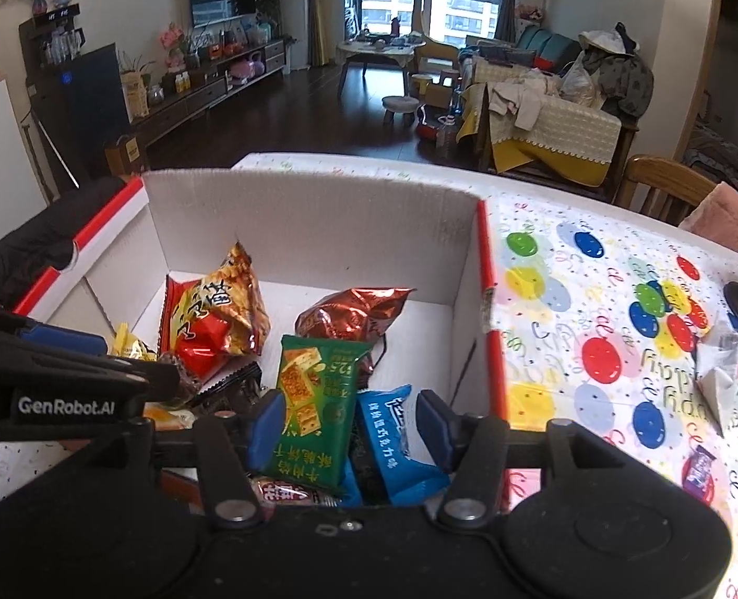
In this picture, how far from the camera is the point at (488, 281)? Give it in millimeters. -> 198
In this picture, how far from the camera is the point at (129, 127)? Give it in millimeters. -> 1790
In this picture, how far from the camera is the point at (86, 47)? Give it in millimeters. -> 1509
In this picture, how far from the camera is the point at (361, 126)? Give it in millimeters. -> 2593
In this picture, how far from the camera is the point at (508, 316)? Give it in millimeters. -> 323
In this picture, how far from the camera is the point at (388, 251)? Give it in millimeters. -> 300
